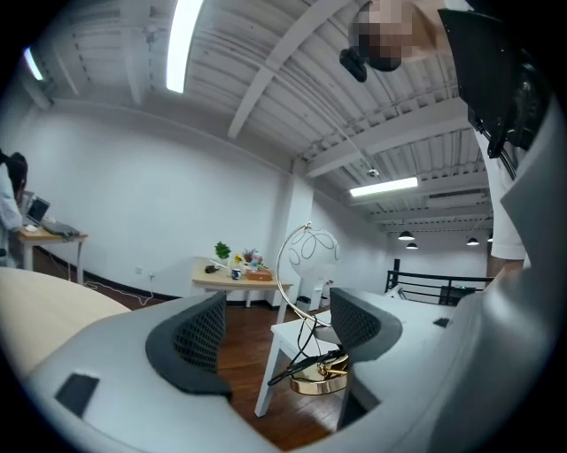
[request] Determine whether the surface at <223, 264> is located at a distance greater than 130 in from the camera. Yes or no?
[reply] no
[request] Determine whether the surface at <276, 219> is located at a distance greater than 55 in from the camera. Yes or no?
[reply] yes
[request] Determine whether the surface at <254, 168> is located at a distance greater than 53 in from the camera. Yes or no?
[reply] yes
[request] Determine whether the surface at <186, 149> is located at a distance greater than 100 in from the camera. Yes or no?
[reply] no
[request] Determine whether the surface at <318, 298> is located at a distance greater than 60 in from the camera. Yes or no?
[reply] yes
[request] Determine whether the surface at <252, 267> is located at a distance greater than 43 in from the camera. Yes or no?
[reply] yes
